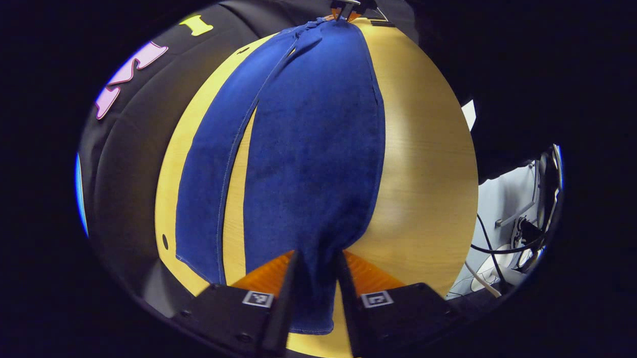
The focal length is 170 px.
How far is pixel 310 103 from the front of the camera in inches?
7.23

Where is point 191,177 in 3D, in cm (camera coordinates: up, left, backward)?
(0.4, 24.1, -23.9)

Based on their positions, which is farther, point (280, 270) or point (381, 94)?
point (381, 94)

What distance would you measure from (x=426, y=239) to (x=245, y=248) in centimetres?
20.4

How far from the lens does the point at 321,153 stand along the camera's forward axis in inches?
6.53

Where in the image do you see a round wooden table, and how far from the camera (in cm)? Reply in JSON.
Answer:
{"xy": [421, 163], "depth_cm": 12.9}

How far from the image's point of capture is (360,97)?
16.3cm

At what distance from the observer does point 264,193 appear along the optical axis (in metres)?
0.179

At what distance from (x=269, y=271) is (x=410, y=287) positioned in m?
0.095

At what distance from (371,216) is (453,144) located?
121mm

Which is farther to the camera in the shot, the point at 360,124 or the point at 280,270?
the point at 360,124

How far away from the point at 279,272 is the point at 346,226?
7.5 cm

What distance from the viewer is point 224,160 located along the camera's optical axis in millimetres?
215

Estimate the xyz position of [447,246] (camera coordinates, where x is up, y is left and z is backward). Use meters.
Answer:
(-0.071, -0.122, -0.104)

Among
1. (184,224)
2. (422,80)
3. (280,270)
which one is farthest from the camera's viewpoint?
(184,224)

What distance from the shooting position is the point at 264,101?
0.216 meters

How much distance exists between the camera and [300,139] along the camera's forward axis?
17.8cm

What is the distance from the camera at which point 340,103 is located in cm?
17.0

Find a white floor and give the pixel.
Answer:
(508, 233)
